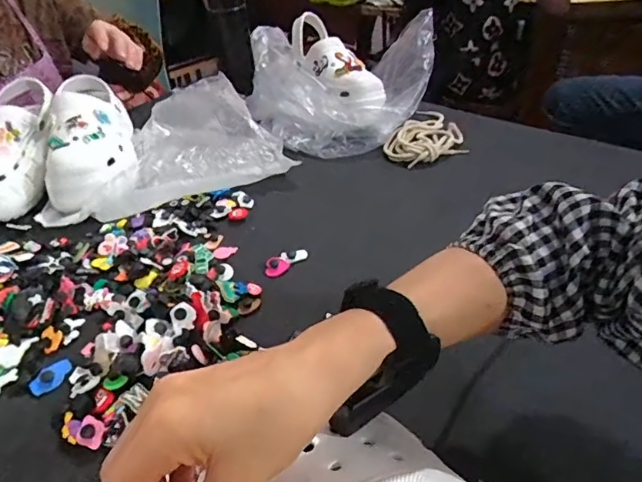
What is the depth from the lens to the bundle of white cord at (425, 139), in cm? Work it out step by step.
Edges: (382, 151), (460, 130)
Physical span across the view ~ 12.7 cm
Span in the image = sqrt((460 - 382)**2 + (151 - 130)**2) = 81 px
Focal length ~ 500 px
Distance from the camera = focal length * physical span / span in the image = 500 * 12.7 / 81 = 78.4 cm
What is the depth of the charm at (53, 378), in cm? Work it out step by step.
Edges: (33, 395), (68, 359)
Physical span across the view ~ 4.7 cm
Span in the image = sqrt((68 - 33)**2 + (395 - 359)**2) = 50 px
Distance from the camera = focal length * physical span / span in the image = 500 * 4.7 / 50 = 47.0 cm
